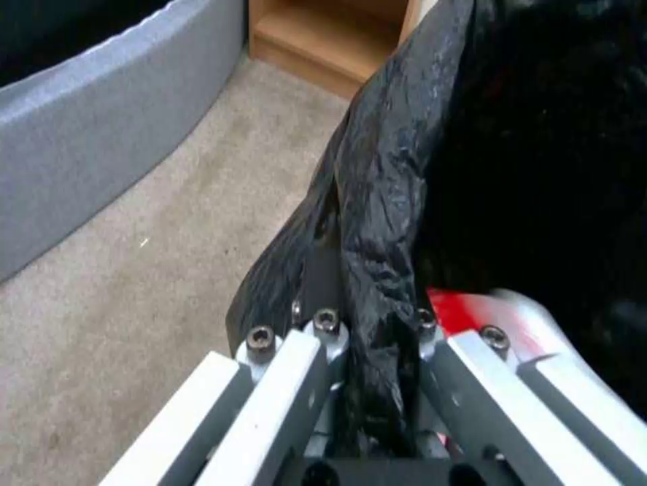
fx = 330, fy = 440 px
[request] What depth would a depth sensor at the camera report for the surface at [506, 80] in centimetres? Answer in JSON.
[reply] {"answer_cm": 18.0}
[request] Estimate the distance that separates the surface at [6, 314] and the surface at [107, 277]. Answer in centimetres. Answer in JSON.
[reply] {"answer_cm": 12.6}
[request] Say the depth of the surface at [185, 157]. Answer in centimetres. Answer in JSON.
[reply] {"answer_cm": 66.6}
